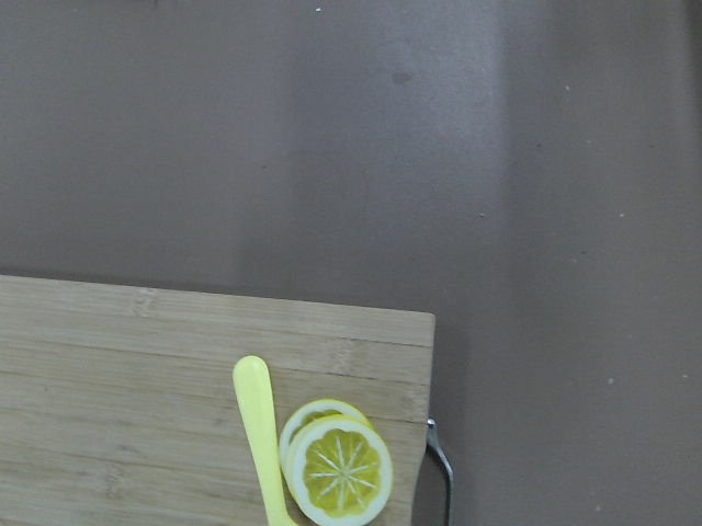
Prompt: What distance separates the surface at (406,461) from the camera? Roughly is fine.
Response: 30 cm.

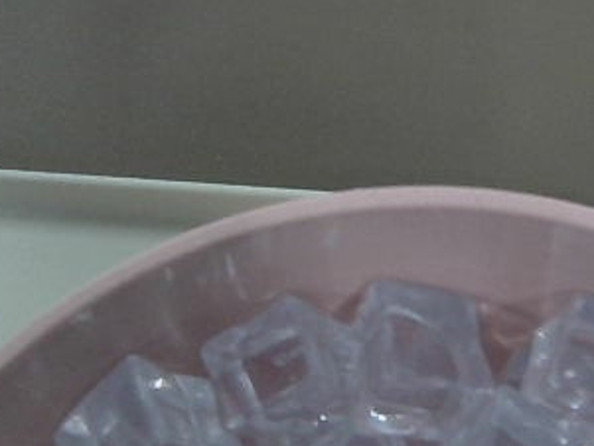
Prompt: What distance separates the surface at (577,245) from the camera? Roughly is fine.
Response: 14 cm.

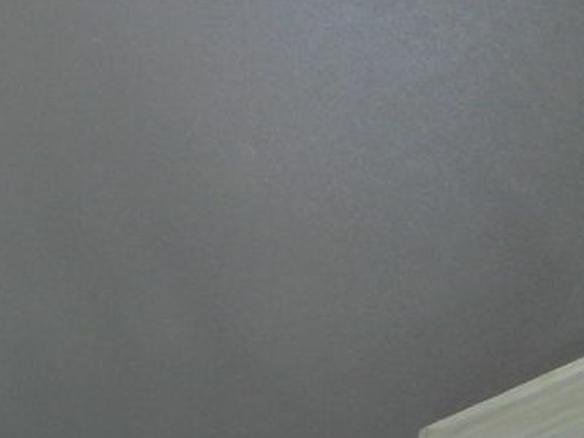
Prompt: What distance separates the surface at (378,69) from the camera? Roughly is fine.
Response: 29 cm.

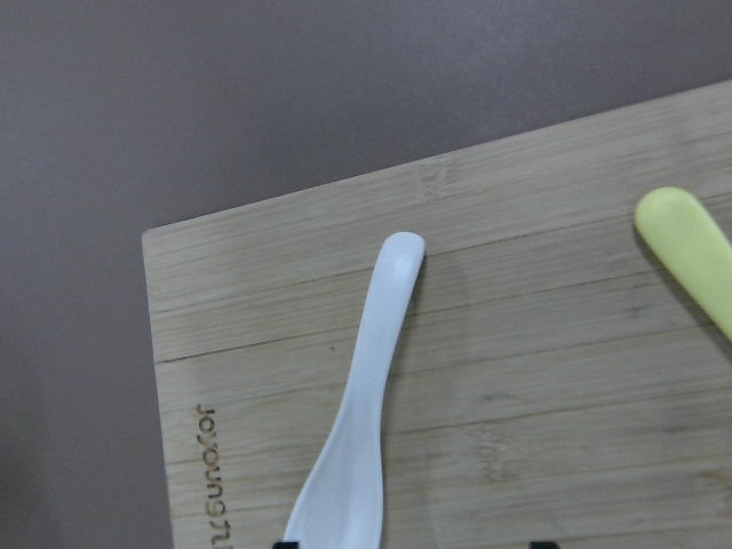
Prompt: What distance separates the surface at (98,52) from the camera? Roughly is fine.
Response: 26 cm.

